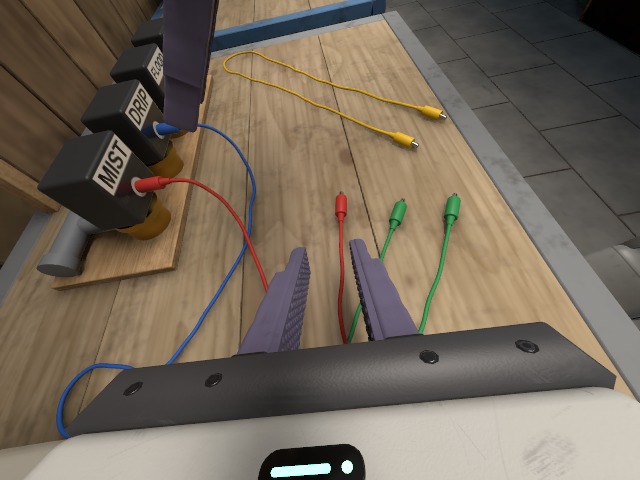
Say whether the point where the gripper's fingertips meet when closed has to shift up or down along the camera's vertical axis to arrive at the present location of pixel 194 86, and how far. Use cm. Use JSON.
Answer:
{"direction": "up", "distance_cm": 12.6}

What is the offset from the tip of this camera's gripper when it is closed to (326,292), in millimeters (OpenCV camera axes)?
(-1, 40, 52)

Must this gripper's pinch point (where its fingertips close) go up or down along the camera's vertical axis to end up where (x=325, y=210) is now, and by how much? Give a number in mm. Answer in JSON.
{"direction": "up", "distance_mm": 50}

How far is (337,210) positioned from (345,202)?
16 millimetres

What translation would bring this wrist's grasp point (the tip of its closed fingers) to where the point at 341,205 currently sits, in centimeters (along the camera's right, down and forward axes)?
(1.7, -5.4, 8.9)

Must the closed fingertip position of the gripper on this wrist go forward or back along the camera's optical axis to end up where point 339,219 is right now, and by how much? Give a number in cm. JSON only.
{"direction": "forward", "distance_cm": 8.4}

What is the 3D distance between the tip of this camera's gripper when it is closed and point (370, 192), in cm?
14.4

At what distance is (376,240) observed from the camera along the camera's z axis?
282 millimetres

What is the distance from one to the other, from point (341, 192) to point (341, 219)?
1.60 inches

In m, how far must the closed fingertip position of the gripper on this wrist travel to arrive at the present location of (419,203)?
0.154

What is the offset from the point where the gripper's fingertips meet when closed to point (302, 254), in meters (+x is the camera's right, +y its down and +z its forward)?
(-0.021, -0.003, -0.019)

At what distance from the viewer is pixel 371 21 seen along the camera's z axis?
568mm

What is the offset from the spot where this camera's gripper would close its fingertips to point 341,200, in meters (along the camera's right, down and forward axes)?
(0.018, -0.061, 0.093)

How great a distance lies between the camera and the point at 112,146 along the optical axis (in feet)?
0.817

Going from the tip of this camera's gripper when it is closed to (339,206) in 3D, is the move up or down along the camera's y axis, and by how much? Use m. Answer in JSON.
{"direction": "up", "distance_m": 0.053}

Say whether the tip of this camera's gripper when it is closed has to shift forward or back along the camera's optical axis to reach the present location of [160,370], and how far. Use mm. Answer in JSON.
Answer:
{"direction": "back", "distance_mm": 130}

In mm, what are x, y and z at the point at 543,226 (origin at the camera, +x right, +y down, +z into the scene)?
(232, -14, 263)

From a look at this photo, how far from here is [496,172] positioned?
0.307 metres

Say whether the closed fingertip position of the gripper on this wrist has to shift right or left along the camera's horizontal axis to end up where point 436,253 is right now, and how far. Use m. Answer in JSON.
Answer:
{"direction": "right", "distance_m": 0.114}
